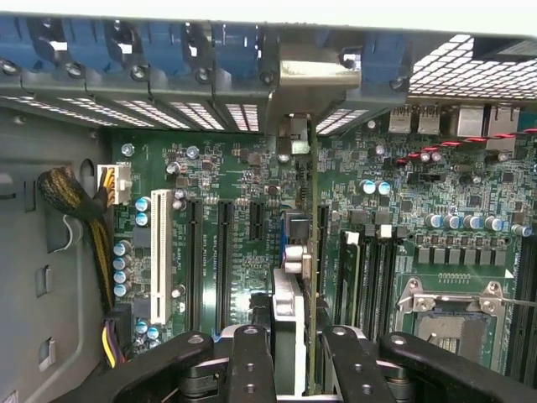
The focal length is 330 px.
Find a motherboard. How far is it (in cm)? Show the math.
Position in the image: (424, 222)
Edge pixels: (114, 226), (521, 247)
Size in pixels = √((521 - 114)² + (247 - 226)²) = 408 px
Physical size ≈ 27.5 cm
Depth = focal length · physical size / size in pixels = 330 · 27.5 / 408 = 22.2 cm
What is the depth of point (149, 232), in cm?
21.2
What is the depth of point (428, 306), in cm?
22.0
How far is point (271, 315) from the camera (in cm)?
12.8
